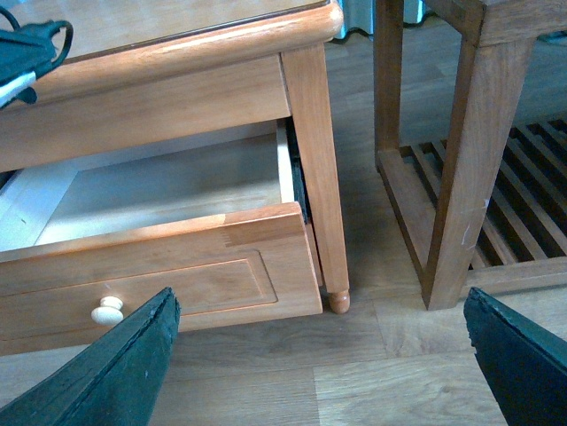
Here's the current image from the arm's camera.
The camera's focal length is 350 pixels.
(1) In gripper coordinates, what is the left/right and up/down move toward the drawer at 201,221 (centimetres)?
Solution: left: 7.0, down: 6.5
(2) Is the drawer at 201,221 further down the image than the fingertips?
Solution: no
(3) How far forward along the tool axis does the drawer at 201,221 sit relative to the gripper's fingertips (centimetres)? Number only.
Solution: 15.0
